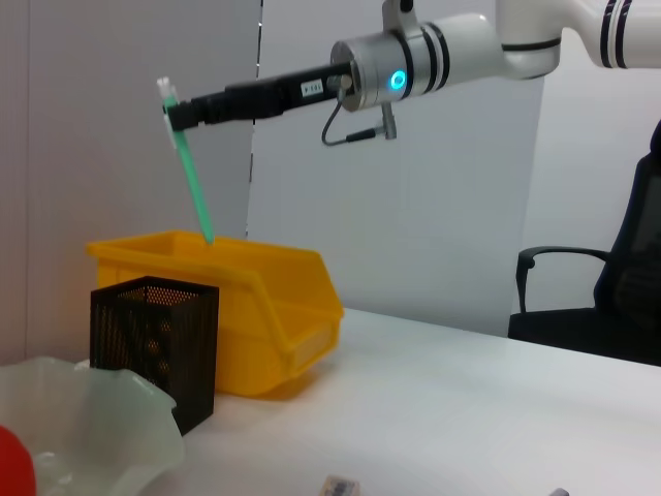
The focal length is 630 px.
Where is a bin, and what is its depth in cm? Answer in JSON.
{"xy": [268, 300], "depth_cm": 53.3}
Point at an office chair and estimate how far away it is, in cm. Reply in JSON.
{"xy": [610, 290], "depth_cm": 218.2}
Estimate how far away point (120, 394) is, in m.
0.44
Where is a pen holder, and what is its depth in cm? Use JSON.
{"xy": [155, 331], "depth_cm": 45.8}
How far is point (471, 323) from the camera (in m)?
0.89
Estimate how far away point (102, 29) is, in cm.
64.1
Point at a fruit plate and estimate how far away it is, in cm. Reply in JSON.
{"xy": [92, 412], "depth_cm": 44.5}
